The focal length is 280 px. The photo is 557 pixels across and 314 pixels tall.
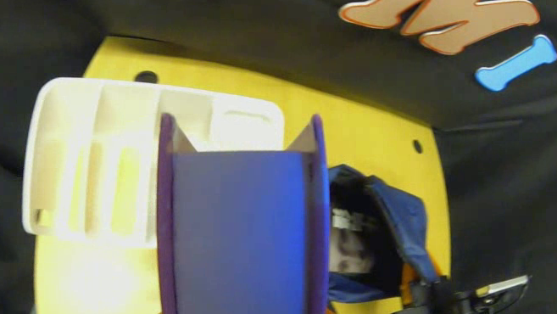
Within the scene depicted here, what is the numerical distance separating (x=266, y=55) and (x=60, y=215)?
1.721ft

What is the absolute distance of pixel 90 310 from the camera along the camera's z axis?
31.8 cm

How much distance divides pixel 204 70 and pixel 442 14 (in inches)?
20.12

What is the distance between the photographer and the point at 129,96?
1.033ft

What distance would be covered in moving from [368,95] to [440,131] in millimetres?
440

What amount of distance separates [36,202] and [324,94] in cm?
67.5

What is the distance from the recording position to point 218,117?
354 mm

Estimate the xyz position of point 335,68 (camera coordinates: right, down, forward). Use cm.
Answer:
(13.3, -23.0, 58.2)

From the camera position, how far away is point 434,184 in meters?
0.84

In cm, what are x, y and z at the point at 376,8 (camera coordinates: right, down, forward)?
(16.4, -27.3, 35.6)

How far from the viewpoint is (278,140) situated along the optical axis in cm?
39.7

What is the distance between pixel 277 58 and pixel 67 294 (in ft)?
2.23

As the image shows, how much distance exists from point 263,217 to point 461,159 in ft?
3.71

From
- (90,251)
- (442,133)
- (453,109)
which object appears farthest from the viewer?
(442,133)

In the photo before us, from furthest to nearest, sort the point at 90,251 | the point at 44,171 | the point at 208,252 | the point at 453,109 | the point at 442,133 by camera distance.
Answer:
the point at 442,133 > the point at 453,109 > the point at 90,251 > the point at 44,171 > the point at 208,252

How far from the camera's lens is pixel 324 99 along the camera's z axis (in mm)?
690

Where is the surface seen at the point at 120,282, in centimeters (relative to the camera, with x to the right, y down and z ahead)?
(-26.9, 24.3, 36.3)

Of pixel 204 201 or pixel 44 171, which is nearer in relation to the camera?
pixel 204 201

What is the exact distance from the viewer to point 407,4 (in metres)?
0.33

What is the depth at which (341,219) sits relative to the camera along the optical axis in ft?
1.74

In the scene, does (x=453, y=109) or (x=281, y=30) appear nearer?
(x=281, y=30)

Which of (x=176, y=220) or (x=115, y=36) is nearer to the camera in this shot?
(x=176, y=220)

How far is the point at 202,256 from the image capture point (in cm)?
5.8
